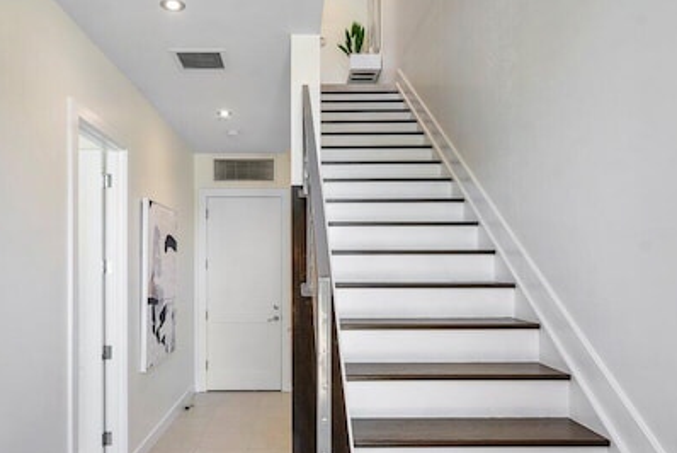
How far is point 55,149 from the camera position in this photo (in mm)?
2532

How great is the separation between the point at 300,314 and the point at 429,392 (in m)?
0.63

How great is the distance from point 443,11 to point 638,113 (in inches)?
101

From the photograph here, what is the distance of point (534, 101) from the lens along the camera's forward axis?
263 cm

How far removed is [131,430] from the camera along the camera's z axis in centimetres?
372

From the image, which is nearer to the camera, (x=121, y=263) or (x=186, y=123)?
(x=121, y=263)

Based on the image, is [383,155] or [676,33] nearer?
[676,33]

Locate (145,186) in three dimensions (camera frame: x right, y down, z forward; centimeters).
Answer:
(-139, -29, 413)

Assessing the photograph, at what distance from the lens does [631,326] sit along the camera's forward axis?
1.91m

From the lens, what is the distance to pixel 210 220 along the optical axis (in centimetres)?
605

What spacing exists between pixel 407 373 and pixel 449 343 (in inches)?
13.1

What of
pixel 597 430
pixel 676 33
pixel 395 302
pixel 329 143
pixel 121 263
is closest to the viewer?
pixel 676 33

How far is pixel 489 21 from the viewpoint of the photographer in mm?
3213

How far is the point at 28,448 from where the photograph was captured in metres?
2.21

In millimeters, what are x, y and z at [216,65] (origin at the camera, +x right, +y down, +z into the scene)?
(-699, -917, 3321)

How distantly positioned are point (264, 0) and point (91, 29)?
0.91 m

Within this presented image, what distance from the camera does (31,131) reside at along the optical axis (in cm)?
229

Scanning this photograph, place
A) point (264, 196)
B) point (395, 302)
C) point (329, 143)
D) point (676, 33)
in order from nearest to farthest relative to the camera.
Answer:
point (676, 33) → point (395, 302) → point (329, 143) → point (264, 196)

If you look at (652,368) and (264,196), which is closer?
(652,368)

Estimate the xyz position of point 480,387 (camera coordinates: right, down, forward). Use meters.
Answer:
(0.53, 0.61, 2.26)

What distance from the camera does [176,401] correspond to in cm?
504

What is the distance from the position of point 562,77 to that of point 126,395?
10.0ft

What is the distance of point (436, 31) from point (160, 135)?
87.5 inches
